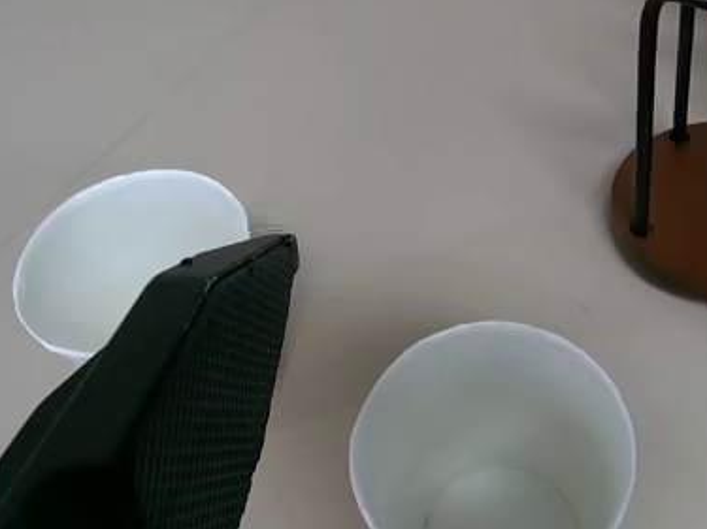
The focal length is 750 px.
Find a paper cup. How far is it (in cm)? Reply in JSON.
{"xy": [134, 224], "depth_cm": 27.1}
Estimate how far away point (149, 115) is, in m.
0.402
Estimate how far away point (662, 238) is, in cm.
32.0
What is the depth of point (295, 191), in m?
0.362
